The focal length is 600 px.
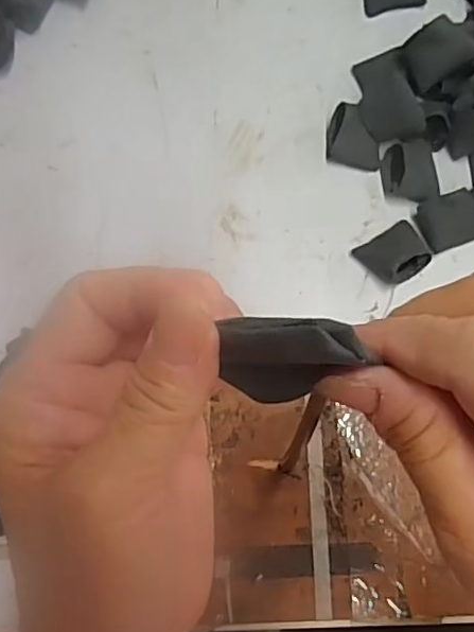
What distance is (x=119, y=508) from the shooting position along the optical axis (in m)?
0.13

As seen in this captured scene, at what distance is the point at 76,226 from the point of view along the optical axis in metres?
0.42

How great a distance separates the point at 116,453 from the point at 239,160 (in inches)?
13.29

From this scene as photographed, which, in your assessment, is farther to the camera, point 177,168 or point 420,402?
point 177,168

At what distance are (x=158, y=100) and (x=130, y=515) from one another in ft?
1.26

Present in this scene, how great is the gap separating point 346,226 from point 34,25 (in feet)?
0.88

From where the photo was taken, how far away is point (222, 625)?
32.7cm

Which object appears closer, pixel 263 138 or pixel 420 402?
pixel 420 402

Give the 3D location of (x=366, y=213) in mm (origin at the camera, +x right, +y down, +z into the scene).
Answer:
(89, -69, 432)

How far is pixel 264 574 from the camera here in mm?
337

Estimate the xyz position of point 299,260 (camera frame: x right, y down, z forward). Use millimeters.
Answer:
(42, -36, 415)

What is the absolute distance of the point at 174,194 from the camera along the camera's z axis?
43.3cm

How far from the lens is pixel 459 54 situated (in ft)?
1.40

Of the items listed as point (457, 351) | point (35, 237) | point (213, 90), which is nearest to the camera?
point (457, 351)

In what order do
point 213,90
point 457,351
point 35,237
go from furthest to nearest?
point 213,90, point 35,237, point 457,351

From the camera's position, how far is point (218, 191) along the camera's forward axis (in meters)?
0.43

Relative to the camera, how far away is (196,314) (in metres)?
0.14

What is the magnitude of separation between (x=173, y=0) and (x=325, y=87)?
0.13m

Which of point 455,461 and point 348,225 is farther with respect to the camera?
point 348,225

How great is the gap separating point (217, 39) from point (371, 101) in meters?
0.13

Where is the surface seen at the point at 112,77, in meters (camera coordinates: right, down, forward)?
(-0.091, -0.171, 0.465)

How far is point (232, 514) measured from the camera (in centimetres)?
34.8

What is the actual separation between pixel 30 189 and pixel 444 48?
0.29m
